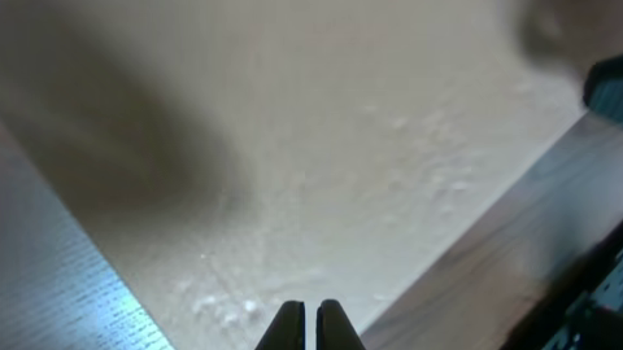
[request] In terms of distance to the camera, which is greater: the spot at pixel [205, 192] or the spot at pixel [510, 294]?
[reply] the spot at pixel [510, 294]
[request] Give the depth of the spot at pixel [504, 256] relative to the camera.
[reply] 42.2 cm
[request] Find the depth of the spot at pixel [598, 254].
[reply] 54.5 cm
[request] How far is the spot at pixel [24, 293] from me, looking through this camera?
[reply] 19.9 cm
